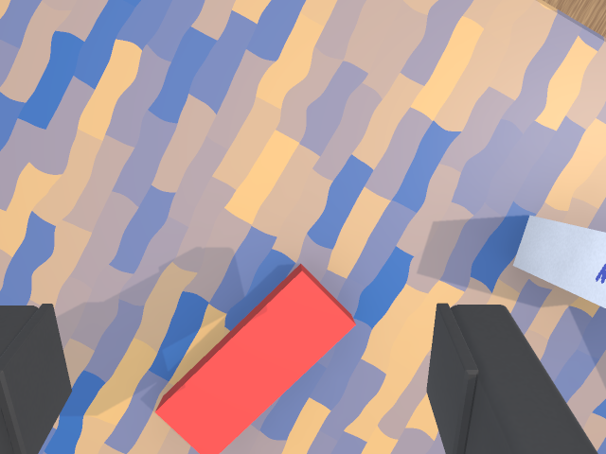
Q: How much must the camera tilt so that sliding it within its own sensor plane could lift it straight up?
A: 83 degrees.
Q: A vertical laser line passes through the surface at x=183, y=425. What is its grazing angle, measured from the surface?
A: 90 degrees.
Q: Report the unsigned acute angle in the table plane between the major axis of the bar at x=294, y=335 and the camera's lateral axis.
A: 44 degrees.
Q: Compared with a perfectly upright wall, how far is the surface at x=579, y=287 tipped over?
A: 0 degrees.
